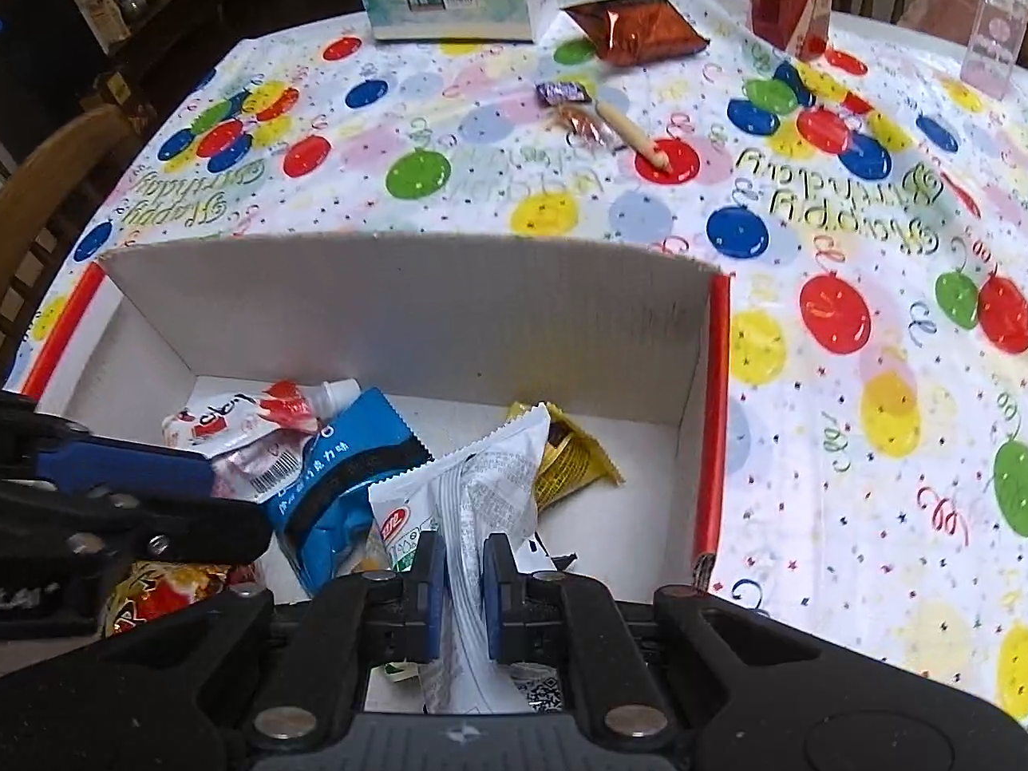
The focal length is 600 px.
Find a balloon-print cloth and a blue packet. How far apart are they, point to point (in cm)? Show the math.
Balloon-print cloth: pixel (904, 230), depth ≈ 29.0 cm
Blue packet: pixel (323, 518), depth ≈ 24.0 cm
Difference in the image plane ≈ 37.2 cm
Depth difference = 29.0 - 24.0 = 5.0 cm
Distance = √(difference in the image plane² + depth difference²) = √(37.2² + 5.0²) = 37.5 cm
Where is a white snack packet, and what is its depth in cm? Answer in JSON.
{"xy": [469, 496], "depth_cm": 13.9}
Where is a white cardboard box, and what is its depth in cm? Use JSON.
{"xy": [460, 327], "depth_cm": 24.0}
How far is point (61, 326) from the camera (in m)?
0.23
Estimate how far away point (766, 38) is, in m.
0.38
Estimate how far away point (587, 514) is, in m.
0.25
